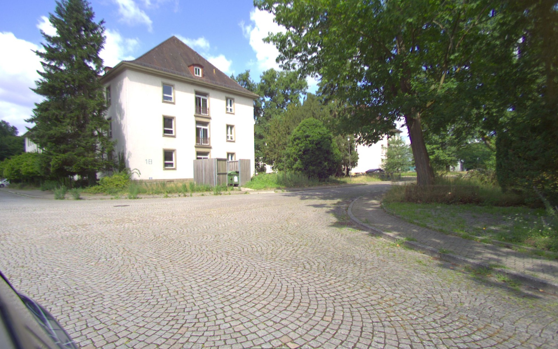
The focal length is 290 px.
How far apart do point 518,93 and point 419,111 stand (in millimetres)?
3339

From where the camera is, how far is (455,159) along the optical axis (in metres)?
72.3

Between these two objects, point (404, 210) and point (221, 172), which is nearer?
point (404, 210)

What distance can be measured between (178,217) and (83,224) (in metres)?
2.81

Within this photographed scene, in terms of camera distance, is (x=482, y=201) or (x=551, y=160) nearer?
(x=551, y=160)

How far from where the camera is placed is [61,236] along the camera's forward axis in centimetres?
712

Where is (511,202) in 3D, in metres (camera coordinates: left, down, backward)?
(-8.83, 1.05, -10.82)

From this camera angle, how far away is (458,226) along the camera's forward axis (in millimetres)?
7089

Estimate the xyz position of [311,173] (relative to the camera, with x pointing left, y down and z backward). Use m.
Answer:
(-3.74, -0.04, -29.90)

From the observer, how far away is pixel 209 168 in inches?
970

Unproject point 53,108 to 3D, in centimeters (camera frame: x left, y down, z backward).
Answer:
(1891, -543, -2473)

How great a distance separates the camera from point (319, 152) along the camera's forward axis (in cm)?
2960

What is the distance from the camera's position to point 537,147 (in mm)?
9143

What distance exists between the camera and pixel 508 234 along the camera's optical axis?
5.93 metres

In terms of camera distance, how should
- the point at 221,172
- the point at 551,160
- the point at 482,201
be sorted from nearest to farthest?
1. the point at 551,160
2. the point at 482,201
3. the point at 221,172

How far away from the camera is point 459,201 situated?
446 inches

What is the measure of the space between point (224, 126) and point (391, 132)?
24750 mm

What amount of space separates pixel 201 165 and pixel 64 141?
11962 mm

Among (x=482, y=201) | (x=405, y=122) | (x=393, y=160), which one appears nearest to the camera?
(x=482, y=201)

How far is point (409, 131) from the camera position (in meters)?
16.3

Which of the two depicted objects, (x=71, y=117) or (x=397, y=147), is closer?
(x=71, y=117)

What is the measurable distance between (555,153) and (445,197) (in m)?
3.64

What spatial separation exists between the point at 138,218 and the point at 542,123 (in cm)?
1384
